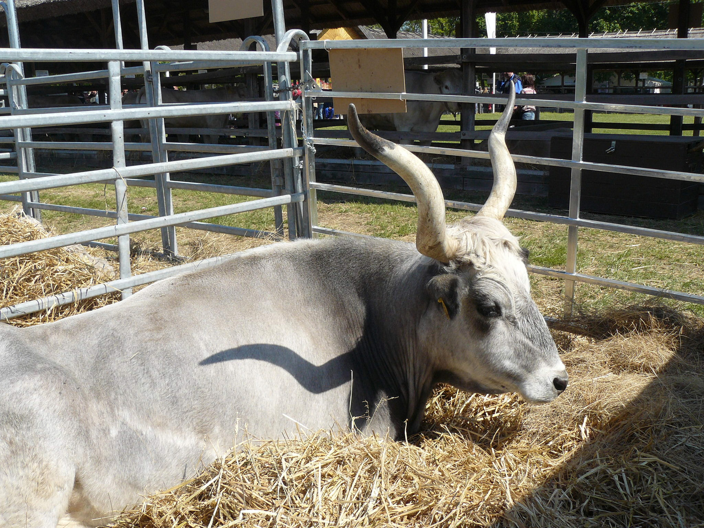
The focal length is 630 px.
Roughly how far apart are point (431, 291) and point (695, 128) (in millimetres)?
10147

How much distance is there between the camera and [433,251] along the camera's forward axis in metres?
2.97

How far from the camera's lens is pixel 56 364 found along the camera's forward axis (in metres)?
2.64

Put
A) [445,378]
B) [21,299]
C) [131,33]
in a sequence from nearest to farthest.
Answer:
[445,378] → [21,299] → [131,33]

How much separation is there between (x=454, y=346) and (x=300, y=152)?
2.50 metres

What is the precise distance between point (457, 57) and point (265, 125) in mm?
5737

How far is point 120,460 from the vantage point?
8.57ft

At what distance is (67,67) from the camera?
68.9 feet

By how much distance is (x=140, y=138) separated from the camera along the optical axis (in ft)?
58.7

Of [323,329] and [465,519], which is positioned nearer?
[465,519]

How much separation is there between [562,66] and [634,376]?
365 inches

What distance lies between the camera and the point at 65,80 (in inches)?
255

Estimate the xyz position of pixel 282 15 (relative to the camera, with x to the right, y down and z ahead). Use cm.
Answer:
(-53, -192, 488)

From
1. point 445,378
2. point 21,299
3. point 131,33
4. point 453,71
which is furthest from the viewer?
point 131,33

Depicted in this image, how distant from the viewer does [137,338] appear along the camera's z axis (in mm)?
2893

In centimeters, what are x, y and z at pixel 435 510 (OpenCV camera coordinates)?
(34, 99, 256)

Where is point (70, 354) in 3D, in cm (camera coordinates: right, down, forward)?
(-122, 39, 274)

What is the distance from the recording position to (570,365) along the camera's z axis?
3867 millimetres

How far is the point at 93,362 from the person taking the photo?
2.74 m

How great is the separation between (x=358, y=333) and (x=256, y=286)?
60cm

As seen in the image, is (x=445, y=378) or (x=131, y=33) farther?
(x=131, y=33)

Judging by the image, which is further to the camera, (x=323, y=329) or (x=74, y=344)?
(x=323, y=329)

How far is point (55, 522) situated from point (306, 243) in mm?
1872
